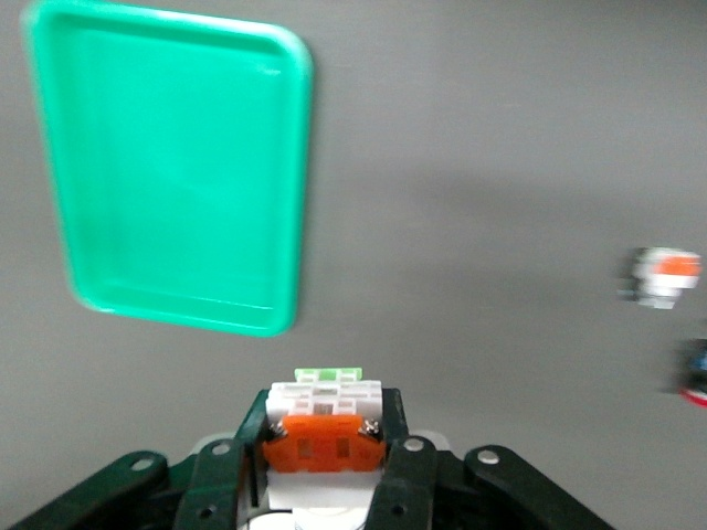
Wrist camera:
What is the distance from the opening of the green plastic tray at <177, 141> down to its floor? 2.8 cm
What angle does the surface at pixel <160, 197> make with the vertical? 90 deg
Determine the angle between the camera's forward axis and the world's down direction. 24 deg
